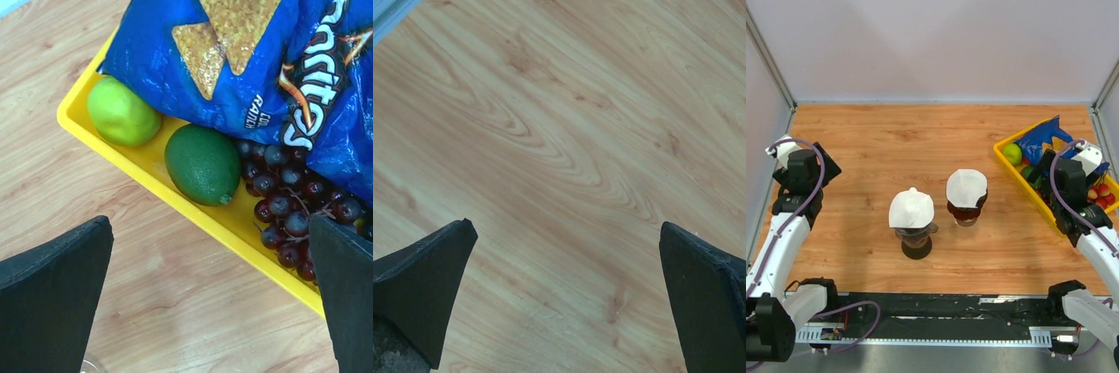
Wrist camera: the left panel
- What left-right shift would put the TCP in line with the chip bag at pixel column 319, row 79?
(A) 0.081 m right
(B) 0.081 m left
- A
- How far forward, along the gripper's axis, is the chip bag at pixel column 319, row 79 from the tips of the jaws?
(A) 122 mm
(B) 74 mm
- A
